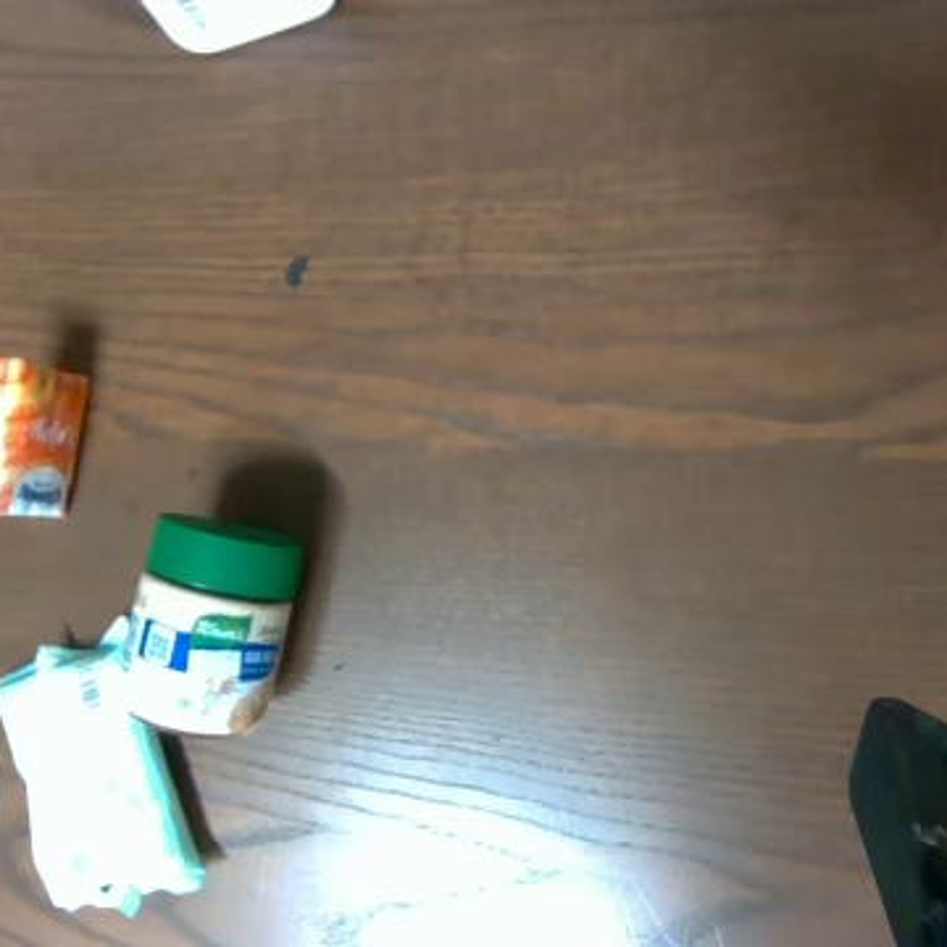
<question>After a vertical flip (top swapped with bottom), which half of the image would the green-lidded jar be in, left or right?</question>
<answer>Left</answer>
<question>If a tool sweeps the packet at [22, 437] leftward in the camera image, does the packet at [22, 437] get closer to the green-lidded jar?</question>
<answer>No</answer>
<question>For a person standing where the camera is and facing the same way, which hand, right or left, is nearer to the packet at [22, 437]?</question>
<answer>Left</answer>
